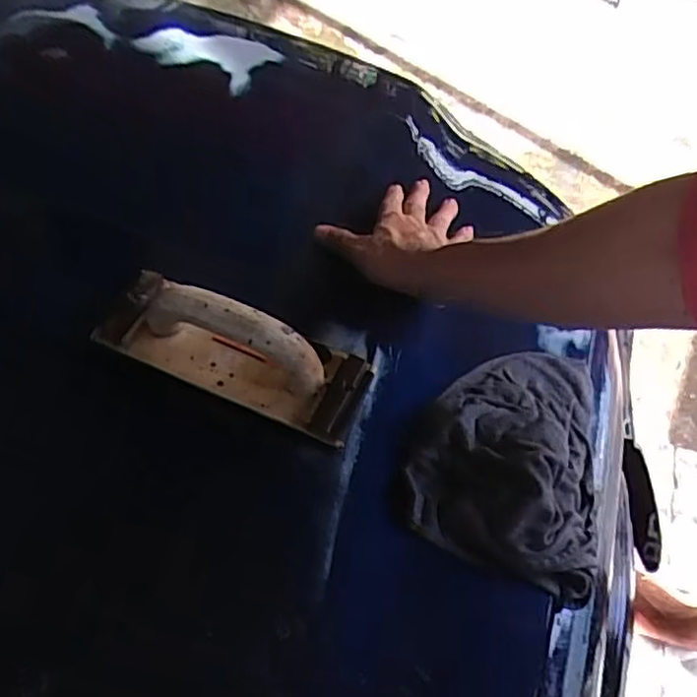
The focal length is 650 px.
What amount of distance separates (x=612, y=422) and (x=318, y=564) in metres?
0.37

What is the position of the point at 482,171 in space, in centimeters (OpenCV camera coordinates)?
(19.8, -26.0, 96.0)

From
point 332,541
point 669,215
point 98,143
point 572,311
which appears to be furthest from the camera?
point 98,143

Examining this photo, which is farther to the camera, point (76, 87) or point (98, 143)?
point (98, 143)

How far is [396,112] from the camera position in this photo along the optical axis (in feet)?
3.44

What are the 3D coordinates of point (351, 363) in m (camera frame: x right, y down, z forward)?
(0.003, 0.013, 0.548)

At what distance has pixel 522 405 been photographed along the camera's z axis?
0.54 m

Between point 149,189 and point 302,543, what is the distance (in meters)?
0.85

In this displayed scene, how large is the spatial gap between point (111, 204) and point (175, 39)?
40.0 cm

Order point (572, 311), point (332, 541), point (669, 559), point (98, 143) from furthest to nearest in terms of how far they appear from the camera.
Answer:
1. point (669, 559)
2. point (98, 143)
3. point (332, 541)
4. point (572, 311)

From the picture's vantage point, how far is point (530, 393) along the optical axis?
22.52 inches

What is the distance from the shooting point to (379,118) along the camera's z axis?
108.7 cm

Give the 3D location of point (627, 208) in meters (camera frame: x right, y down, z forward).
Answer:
(0.170, -0.086, 0.397)

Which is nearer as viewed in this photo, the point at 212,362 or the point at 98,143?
the point at 212,362

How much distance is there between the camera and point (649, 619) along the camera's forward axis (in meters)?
1.10

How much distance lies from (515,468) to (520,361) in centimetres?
13.3

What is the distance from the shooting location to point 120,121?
3.370ft

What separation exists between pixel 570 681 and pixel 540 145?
2.56m

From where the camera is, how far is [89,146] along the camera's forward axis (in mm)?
1093

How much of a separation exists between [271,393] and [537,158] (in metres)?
2.44

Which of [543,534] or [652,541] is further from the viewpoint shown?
[652,541]

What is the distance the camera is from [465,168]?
0.95 m

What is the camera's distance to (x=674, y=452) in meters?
1.33
